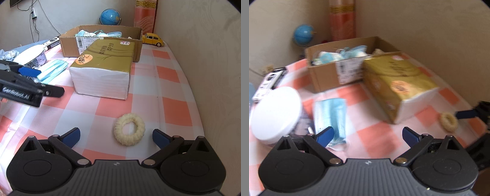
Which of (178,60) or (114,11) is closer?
(178,60)

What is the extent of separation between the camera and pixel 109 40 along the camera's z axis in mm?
226

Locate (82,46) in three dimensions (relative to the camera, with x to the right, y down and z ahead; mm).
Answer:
(-94, -150, 259)

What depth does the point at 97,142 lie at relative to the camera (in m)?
0.14

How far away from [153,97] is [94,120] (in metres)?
0.11

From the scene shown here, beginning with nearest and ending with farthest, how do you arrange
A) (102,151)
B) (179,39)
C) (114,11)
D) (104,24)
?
(102,151)
(179,39)
(114,11)
(104,24)

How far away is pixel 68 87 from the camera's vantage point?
0.697 ft

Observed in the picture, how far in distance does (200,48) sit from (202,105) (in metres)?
0.13

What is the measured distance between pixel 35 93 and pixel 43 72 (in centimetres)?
13.2

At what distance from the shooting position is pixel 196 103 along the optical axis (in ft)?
0.65

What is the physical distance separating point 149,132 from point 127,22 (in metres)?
1.24

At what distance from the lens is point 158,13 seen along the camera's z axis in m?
0.54

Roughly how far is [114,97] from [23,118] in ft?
0.60

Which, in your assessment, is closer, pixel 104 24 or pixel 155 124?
pixel 155 124

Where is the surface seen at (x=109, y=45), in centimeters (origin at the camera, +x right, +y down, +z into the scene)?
(-1.6, -11.6, 20.3)

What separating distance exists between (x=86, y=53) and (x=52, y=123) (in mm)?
134

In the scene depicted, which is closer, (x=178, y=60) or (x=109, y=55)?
(x=109, y=55)

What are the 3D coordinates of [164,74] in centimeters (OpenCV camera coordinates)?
(11.2, -6.9, 24.7)

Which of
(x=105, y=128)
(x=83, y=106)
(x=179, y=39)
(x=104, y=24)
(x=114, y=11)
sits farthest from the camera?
(x=104, y=24)

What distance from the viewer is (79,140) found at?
0.470ft

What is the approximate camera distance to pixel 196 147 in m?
0.06

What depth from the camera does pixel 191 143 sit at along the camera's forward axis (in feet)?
0.24

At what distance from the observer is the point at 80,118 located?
0.17 metres
